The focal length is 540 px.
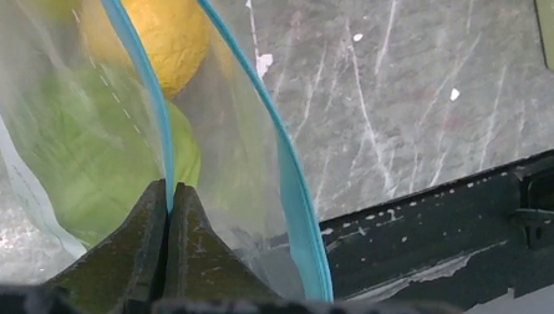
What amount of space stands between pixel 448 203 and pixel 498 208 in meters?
0.057

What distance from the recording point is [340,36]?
40.4cm

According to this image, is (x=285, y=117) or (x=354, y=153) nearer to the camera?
(x=285, y=117)

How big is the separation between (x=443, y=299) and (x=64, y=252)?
325 millimetres

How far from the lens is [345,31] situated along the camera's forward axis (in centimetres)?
40.5

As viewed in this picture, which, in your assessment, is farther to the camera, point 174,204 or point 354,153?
point 354,153

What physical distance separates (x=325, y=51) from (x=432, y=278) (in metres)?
0.218

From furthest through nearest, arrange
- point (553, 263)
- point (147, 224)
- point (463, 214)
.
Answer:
point (553, 263) > point (463, 214) > point (147, 224)

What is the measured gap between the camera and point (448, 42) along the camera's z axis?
45.2cm

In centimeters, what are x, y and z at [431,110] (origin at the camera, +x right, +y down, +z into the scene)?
(12.3, -3.8, 45.6)

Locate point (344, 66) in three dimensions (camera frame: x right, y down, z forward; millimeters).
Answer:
(49, -68, 410)

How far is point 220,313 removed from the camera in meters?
0.034

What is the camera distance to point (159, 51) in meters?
0.281

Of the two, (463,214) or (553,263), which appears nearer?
(463,214)

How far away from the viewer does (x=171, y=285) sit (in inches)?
3.11

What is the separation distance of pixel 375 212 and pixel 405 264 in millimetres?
55

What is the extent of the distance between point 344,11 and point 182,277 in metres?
0.349

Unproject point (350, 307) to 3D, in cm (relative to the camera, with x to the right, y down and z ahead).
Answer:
(0.4, 0.9, 3.5)

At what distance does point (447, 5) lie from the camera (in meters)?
0.445

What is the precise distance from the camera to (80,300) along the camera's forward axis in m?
0.069

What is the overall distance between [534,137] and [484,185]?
6.9 centimetres

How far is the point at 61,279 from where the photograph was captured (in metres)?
0.079

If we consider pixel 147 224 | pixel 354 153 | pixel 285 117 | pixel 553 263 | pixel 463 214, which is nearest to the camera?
pixel 147 224
